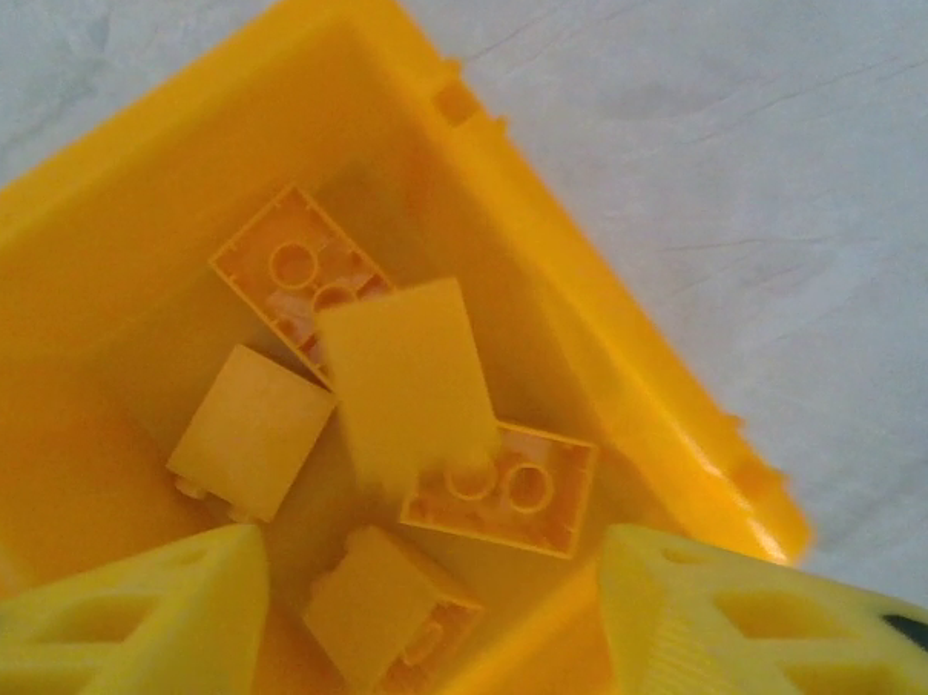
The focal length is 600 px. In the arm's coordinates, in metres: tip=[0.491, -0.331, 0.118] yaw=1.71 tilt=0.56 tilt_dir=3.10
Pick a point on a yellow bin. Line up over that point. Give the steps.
Yellow bin: at (606, 304)
Going straight down, the gripper lands at: (405, 488)
Offset right in the picture ≈ 0.035 m
Offset up in the picture ≈ 0.042 m
Picture right, in the arm's axes = (cos(yaw), sin(yaw)) = (cos(1.71), sin(1.71)) = (-0.139, 0.990)
Picture up, in the arm's axes = (-sin(yaw), cos(yaw)) = (-0.990, -0.139)
Move = offset right × picture right + offset up × picture up = 0.035 × (-0.139, 0.990) + 0.042 × (-0.990, -0.139) = (-0.046, 0.029) m
New position = tip + move = (0.491, -0.331) + (-0.046, 0.029) = (0.445, -0.302) m
Length of the move = √((-0.046)² + 0.029²) = 0.054 m
Lined up before moving (within 0.02 m)? 0.054 ≥ 0.02, so no
